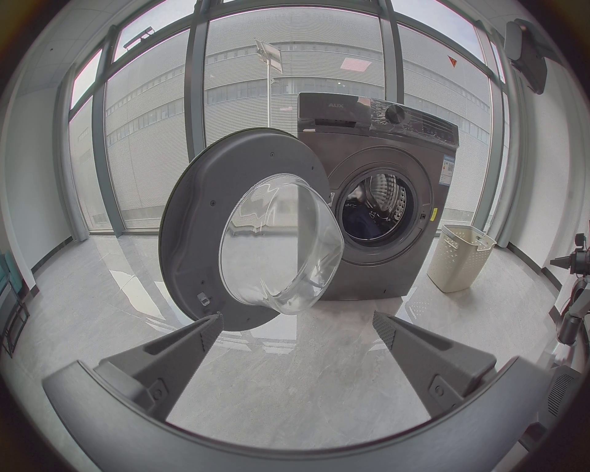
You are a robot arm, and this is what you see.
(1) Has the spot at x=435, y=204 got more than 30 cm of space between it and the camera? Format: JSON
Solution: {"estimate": true}
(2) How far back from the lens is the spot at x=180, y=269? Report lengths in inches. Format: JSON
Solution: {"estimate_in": 7.3}
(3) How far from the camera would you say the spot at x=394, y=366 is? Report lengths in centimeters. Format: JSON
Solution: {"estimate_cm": 42.7}
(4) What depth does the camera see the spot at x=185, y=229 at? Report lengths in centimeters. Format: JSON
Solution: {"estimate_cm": 18.4}
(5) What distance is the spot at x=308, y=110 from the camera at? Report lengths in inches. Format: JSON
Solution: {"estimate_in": 14.8}
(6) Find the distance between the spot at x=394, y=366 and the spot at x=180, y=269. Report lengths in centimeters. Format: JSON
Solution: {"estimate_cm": 73.7}
